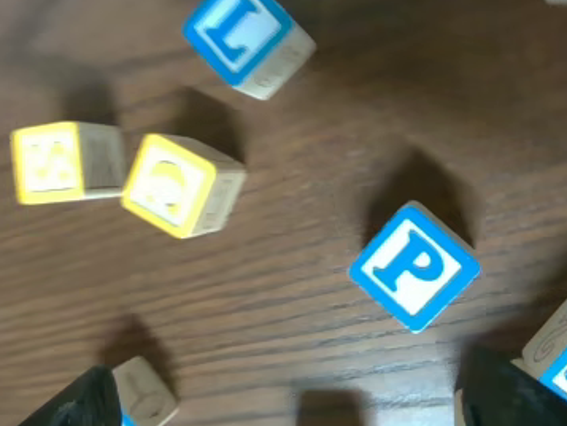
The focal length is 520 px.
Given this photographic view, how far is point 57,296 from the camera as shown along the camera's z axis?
0.239 m

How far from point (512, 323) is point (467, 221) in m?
0.039

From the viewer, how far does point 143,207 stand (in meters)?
0.188

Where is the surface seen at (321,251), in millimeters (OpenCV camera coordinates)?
(15, 15, 200)

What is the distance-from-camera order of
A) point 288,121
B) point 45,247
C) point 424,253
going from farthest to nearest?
1. point 45,247
2. point 288,121
3. point 424,253

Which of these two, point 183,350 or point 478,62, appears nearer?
point 478,62

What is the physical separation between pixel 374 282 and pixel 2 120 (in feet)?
0.633

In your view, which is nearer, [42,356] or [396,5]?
[396,5]

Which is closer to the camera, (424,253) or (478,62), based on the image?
(424,253)

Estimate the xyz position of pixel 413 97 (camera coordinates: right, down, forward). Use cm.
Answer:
(4.7, -4.1, 18.6)

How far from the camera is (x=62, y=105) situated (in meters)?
0.232

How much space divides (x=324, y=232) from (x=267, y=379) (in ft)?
0.213

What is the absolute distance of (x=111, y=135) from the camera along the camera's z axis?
21.7cm

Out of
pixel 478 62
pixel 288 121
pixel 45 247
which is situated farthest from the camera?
pixel 45 247

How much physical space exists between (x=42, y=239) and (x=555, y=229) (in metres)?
0.216

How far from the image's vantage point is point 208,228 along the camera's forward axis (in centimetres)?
19.6

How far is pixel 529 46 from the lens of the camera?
0.174 m

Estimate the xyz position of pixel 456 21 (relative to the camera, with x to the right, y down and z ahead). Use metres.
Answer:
(0.060, -0.067, 0.180)

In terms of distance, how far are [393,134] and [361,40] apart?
3.7 centimetres

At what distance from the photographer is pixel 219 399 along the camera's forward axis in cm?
21.7

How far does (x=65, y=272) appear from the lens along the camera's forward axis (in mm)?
237

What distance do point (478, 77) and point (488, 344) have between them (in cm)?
9.4

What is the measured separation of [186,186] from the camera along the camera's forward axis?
0.182m
